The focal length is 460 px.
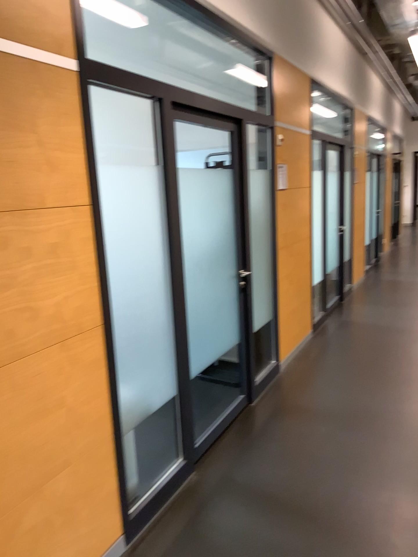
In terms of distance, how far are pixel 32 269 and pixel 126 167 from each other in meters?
0.76

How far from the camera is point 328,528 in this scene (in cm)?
219

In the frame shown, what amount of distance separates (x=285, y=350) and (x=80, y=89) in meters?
3.26

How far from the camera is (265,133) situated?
3.83m

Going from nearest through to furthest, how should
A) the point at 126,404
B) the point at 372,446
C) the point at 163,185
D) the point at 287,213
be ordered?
1. the point at 126,404
2. the point at 163,185
3. the point at 372,446
4. the point at 287,213

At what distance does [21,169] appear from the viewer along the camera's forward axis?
156cm

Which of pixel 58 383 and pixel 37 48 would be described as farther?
pixel 58 383

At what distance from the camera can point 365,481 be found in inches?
99.5

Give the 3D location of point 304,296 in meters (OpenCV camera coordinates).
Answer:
(1.01, 0.25, 4.82)

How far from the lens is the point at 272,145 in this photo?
12.7 ft

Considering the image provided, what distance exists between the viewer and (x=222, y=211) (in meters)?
3.17

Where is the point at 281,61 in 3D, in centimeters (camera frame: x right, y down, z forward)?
(63, -182, 398)

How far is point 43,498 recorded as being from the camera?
1719 mm

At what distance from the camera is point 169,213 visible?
2.55m

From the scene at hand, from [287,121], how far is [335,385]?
7.62 feet

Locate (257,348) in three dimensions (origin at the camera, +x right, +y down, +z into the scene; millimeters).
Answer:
(404, 627, 3822)

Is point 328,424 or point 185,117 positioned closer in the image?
point 185,117

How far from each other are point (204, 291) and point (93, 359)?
1.14 m

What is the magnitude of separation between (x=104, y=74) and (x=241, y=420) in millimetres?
2399

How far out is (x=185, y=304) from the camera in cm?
270

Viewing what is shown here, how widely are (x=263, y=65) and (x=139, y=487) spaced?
10.9 feet

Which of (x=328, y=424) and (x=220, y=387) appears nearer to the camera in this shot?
(x=328, y=424)

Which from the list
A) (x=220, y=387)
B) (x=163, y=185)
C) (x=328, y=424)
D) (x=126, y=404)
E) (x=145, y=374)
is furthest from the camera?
(x=220, y=387)
